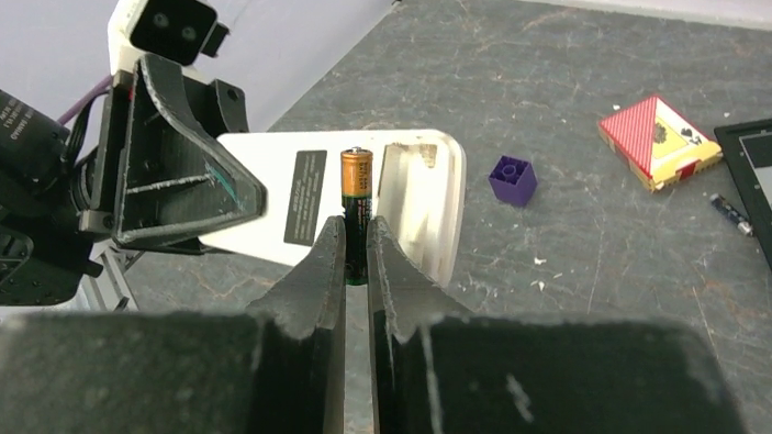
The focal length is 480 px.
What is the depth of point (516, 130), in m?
0.559
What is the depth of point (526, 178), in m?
0.473
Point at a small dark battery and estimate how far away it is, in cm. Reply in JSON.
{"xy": [354, 158], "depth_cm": 14.0}
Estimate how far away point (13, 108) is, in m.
0.270
